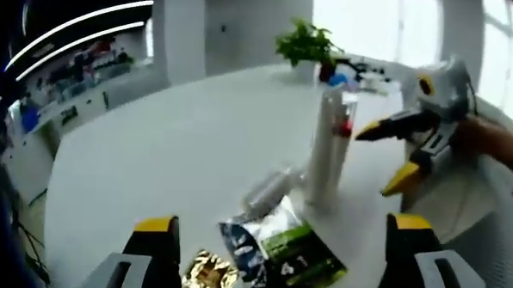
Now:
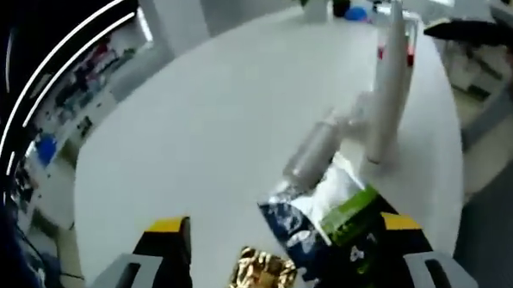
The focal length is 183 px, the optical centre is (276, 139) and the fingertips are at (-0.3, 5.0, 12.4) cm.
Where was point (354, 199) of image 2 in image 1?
[291, 230]
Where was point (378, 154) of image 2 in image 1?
[313, 200]
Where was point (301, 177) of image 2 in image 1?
[254, 208]
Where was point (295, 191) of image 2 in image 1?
[248, 217]
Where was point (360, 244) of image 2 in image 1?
[291, 262]
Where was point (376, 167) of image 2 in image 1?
[315, 210]
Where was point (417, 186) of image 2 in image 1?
[348, 229]
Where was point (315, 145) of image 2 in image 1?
[269, 187]
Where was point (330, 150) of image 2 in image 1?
[280, 193]
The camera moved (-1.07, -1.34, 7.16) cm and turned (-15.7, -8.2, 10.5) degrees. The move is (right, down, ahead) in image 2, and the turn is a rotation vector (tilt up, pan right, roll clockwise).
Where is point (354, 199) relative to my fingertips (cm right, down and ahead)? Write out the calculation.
Match in image 1: (291, 230)
Lens distortion: too large to triangulate
Estimated depth ≈ 17.3 cm
Right of the camera ≈ 8.2 cm
Down from the camera ≈ 6.3 cm
From the fingertips = (right, down, depth) − fingertips = (8.2, 6.3, 17.3) − (-0.3, 5.0, 12.4) = (8.5, 1.3, 4.9) cm
Would the fingertips close on that exact spot? no
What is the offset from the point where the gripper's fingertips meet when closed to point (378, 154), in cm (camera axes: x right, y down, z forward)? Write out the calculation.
Match in image 1: (313, 200)
Lens distortion: too large to triangulate
Estimated depth ≈ 15.5 cm
Right of the camera ≈ 9.7 cm
Down from the camera ≈ 1.4 cm
From the fingertips = (right, down, depth) − fingertips = (9.7, 1.4, 15.5) − (-0.3, 5.0, 12.4) = (10.0, -3.6, 3.1) cm
Would the fingertips close on that exact spot? no
